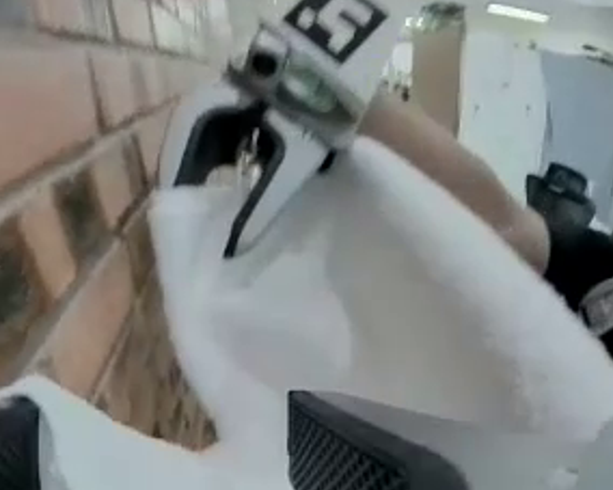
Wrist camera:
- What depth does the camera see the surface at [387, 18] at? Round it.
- ~7 in
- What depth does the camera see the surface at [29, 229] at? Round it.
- ~4 in
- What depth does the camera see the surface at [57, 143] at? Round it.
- ~5 in
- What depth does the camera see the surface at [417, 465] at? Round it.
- ~2 in
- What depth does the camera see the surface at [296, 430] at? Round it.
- ~3 in
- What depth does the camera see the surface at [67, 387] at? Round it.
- ~5 in
